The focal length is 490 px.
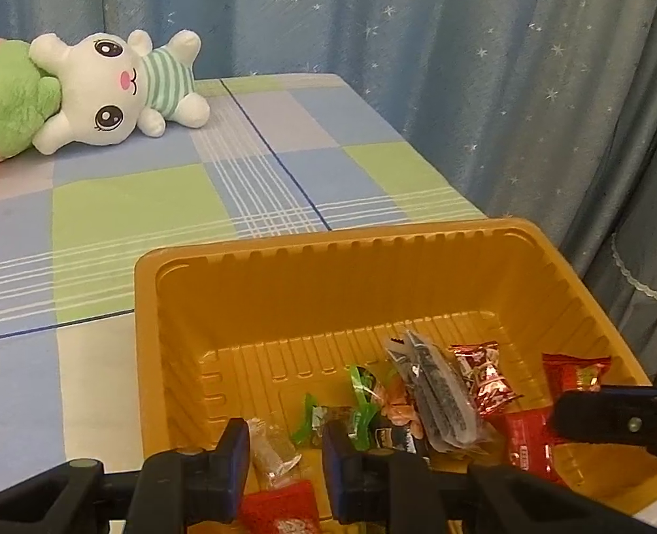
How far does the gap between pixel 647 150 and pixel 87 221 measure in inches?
49.25

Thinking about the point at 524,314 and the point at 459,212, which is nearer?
the point at 524,314

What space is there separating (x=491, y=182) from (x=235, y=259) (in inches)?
42.22

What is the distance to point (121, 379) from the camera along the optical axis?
0.274m

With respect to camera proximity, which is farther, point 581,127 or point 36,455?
point 581,127

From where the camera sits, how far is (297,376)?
29.5 centimetres

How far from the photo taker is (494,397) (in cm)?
28.5

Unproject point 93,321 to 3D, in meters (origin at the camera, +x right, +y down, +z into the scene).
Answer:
(-0.159, 0.035, 0.303)

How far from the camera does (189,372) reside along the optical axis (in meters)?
0.261

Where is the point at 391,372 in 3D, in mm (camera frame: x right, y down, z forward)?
(39, 64, 291)

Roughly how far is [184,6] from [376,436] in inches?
26.68

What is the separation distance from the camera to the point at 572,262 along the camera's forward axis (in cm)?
131.0

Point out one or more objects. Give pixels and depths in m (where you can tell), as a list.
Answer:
- clear-wrapped candy (274, 453)
- red packet (287, 525): 0.195 m
- orange plastic tray (340, 244): 0.294 m

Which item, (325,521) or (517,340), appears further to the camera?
(517,340)

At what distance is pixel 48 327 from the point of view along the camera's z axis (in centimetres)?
29.2

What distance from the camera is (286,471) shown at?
0.770 feet

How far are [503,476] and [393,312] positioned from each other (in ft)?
0.806

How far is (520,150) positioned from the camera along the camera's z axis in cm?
115.5
